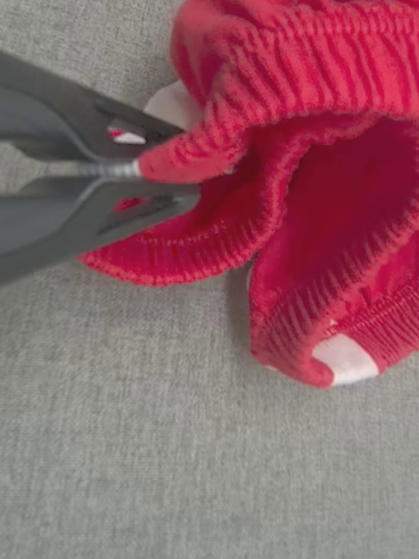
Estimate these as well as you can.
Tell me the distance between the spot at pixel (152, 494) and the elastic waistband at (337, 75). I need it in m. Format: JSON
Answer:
{"answer_m": 0.099}
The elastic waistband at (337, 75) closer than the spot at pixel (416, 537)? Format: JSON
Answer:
{"answer": true}
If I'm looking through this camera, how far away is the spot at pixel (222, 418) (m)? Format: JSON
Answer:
{"answer_m": 0.142}
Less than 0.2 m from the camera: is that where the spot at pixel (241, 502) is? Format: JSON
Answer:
{"answer": true}
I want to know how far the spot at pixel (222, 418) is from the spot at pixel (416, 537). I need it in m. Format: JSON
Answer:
{"answer_m": 0.075}
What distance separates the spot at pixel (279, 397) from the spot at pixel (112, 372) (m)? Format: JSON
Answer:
{"answer_m": 0.046}
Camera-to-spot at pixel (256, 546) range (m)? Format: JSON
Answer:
{"answer_m": 0.142}
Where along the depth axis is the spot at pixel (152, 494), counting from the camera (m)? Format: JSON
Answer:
{"answer_m": 0.132}
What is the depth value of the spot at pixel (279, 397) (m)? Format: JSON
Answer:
{"answer_m": 0.151}
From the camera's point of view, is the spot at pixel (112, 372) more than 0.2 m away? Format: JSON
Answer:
{"answer": false}
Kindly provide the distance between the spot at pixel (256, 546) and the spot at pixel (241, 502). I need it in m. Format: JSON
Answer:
{"answer_m": 0.011}
